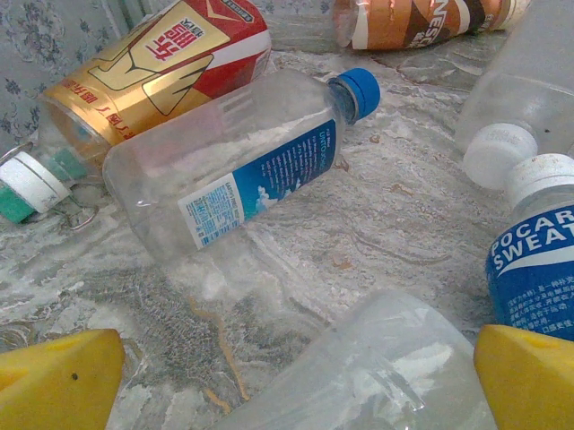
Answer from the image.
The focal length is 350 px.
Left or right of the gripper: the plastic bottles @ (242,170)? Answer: Left
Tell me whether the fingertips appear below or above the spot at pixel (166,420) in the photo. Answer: Above
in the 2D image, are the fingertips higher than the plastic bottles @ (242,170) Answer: No
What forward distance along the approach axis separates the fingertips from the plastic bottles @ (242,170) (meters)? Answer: 0.087 metres
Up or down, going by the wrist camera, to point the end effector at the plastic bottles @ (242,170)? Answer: Up
